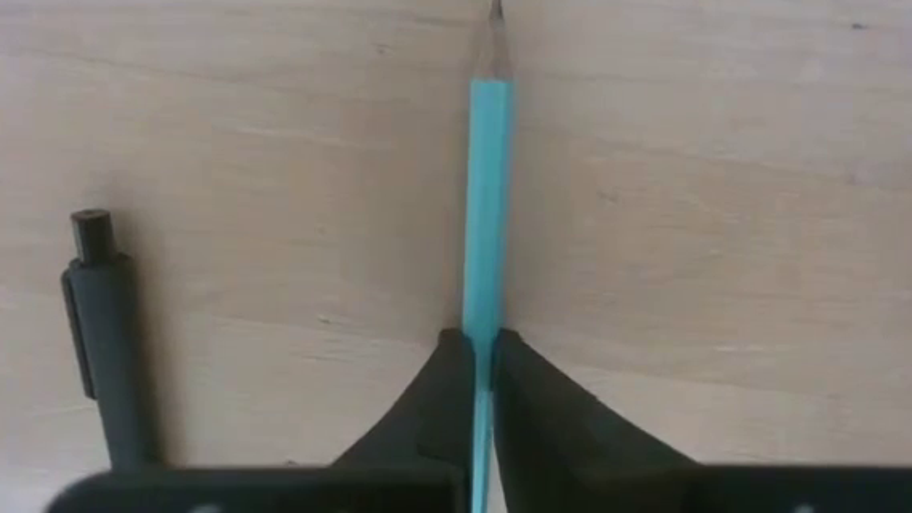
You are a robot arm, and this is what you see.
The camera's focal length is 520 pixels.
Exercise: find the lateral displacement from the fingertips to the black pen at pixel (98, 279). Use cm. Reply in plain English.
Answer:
Taken left-right from the claw, the black pen at pixel (98, 279) is located 7.4 centimetres left.
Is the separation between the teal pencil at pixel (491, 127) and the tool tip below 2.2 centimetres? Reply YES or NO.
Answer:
NO
